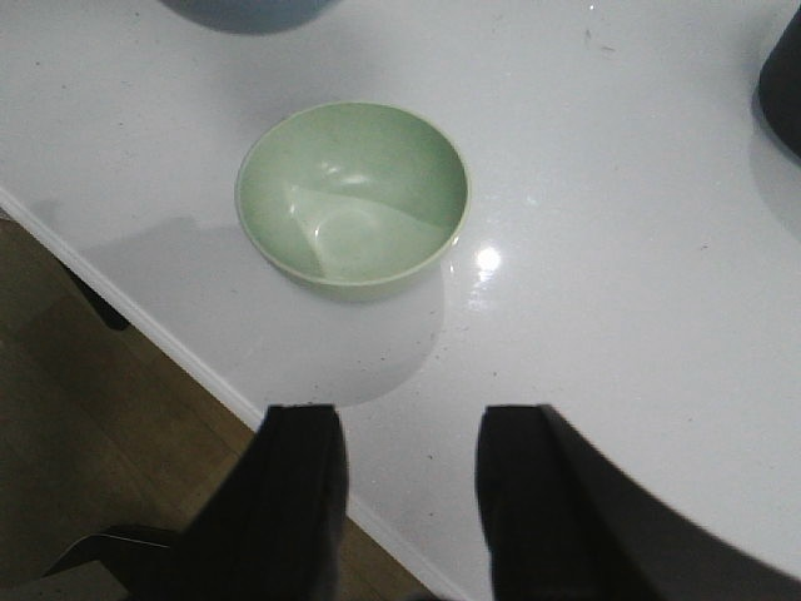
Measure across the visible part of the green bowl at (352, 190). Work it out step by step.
Actual span ≈ 12.2 cm
Edge pixels: (281, 123), (424, 266)
Span in pixels = √((424 - 281)² + (266 - 123)²) = 202 px
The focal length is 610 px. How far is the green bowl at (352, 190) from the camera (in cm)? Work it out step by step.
Depth = focal length · actual span / span in pixels = 610 · 12.2 / 202 = 36.8 cm
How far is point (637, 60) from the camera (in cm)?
49.7
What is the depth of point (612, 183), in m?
0.43
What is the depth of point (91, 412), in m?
1.13
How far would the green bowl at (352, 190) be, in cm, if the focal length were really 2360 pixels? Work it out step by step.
Depth = focal length · actual span / span in pixels = 2360 · 12.2 / 202 = 142.5 cm
